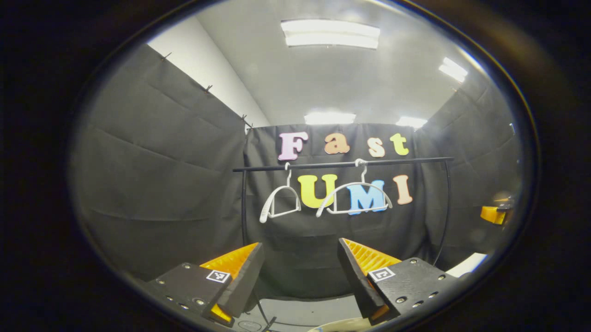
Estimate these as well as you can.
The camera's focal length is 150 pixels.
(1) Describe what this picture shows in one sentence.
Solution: A fisheye view past two gripper fingers shows white hangers on a black rail, in front of a dark cloth with colourful letters spelling "Fast UMI".
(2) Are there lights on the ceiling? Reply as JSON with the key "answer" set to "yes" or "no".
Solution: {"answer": "yes"}
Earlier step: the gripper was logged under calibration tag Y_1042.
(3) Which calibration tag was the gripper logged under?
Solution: Tag Y_1042
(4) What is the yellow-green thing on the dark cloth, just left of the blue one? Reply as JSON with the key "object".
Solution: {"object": "letter U"}
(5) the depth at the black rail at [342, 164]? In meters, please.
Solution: 0.5
